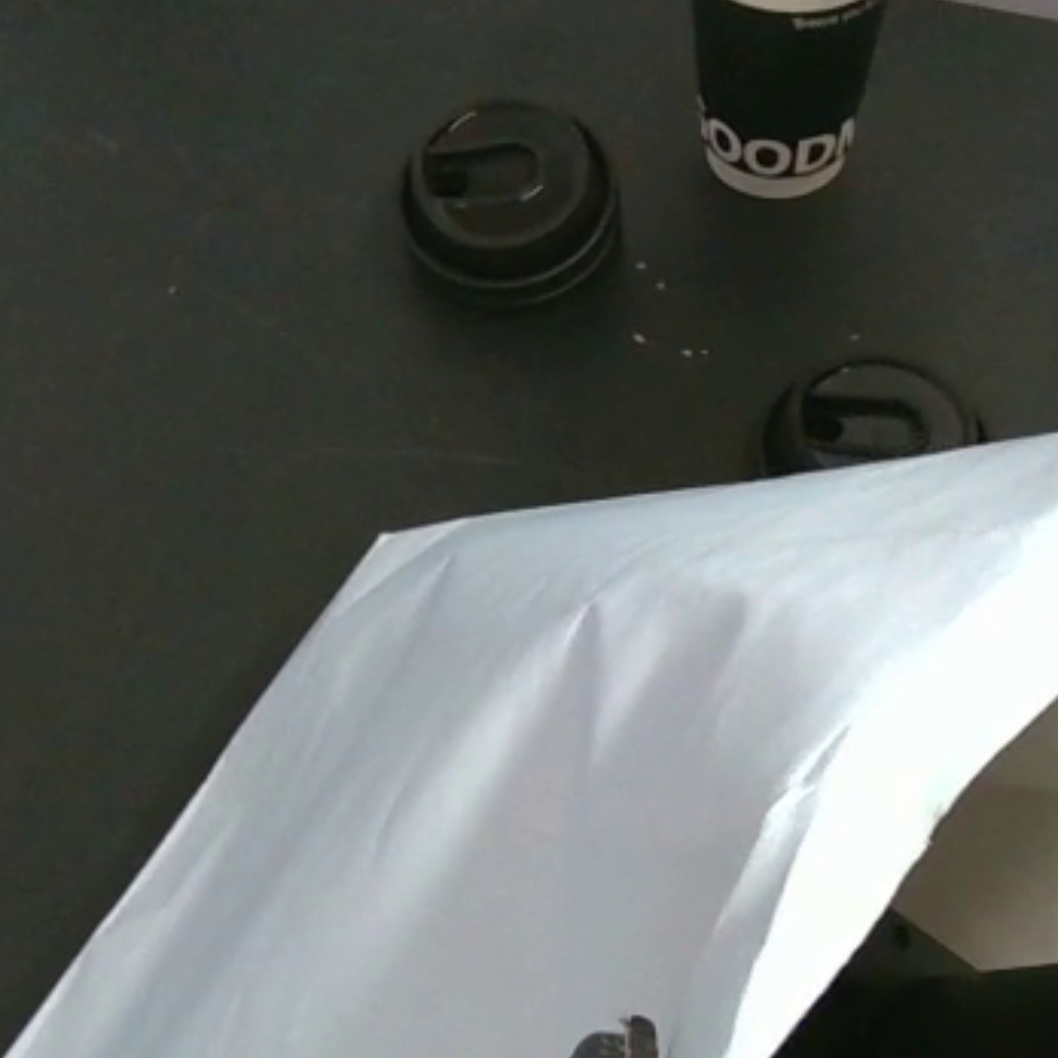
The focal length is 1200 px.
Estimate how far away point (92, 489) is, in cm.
44.7
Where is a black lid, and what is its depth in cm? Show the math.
Position in the image: (507, 190)
Endpoints: (403, 204), (617, 204)
Span in pixels = 617 − 403 = 214 px
Actual span ≈ 8.3 cm
Distance = focal length × actual span / span in pixels = 1200 × 8.3 / 214 = 46.5 cm
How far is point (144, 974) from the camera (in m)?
0.329
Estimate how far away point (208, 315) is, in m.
0.489
